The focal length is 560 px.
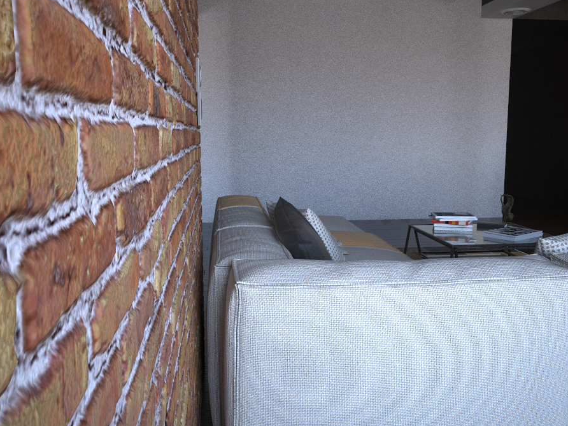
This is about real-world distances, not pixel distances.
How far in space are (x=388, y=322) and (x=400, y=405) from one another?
9.0 inches

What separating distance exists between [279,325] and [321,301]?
5.2 inches

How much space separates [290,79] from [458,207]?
260cm

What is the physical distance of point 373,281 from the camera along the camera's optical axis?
158cm

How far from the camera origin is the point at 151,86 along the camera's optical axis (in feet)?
2.44

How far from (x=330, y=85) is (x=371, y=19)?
0.90 metres

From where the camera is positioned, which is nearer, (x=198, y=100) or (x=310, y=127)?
(x=198, y=100)

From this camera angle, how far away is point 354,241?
3.35 m

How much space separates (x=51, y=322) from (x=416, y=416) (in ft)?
4.73

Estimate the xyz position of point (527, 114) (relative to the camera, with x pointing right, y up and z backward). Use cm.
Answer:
(401, 161, -924)

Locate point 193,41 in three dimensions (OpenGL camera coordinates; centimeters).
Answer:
(-32, 61, -201)

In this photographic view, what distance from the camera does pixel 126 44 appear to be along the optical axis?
578mm

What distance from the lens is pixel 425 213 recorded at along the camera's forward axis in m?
6.97

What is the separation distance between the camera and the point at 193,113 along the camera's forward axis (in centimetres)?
194

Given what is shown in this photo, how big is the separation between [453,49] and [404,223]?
217 centimetres

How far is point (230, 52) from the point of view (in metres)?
6.45

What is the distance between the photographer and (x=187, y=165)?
1.52 metres

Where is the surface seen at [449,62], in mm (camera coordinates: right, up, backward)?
(1991, 1803, -6743)

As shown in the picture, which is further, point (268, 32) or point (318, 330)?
point (268, 32)

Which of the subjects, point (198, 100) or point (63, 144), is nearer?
point (63, 144)

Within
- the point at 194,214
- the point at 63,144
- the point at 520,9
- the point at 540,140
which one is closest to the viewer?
the point at 63,144

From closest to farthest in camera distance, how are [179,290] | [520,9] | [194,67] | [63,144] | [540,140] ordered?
1. [63,144]
2. [179,290]
3. [194,67]
4. [520,9]
5. [540,140]

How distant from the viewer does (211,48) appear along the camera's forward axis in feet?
21.0
